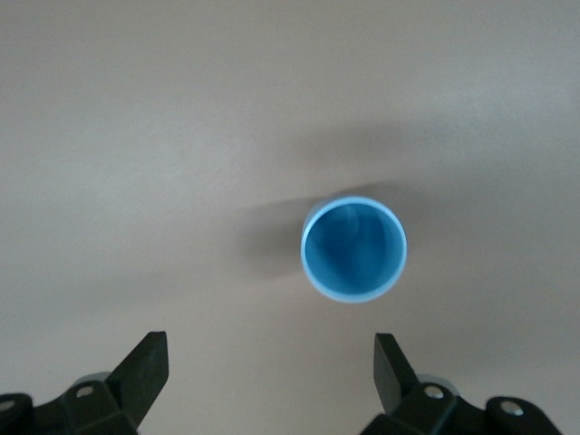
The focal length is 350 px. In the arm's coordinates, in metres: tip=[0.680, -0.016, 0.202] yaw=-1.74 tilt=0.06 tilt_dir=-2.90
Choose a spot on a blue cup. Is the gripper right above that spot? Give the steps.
Blue cup: pixel (353, 249)
Spot straight below the gripper: (278, 254)
Gap right in the image ~ 0.075 m
Gap up in the image ~ 0.007 m
Image right, in the arm's axes = (cos(yaw), sin(yaw)) = (cos(-1.74), sin(-1.74)) = (-0.168, -0.986)
Image up, in the arm's axes = (-sin(yaw), cos(yaw)) = (0.986, -0.168)
Move = gap right * image right + gap up * image up = 0.075 * (-0.168, -0.986) + 0.007 * (0.986, -0.168) = (-0.006, -0.075) m
Goal = tip + move = (0.680, -0.016) + (-0.006, -0.075) = (0.674, -0.091) m
Distance to move = sqrt((-0.006)**2 + (-0.075)**2) = 0.075 m
Lined up (within 0.02 m)? 0.075 >= 0.02, so no
